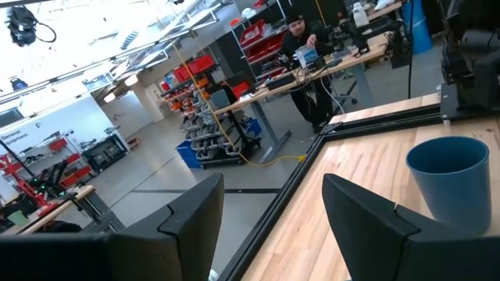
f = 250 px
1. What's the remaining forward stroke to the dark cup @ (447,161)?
About 9.3 in
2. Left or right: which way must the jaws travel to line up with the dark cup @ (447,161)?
Right
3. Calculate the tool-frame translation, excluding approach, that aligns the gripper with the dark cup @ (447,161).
10.7 in to the right; 3.7 in down
